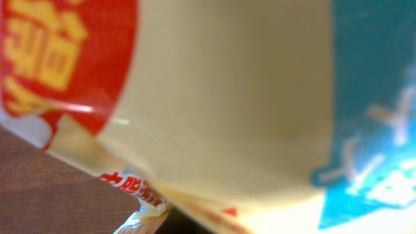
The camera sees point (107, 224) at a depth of 211mm.
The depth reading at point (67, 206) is 215mm.
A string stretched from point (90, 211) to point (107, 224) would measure 23mm.
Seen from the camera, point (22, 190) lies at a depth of 219mm.
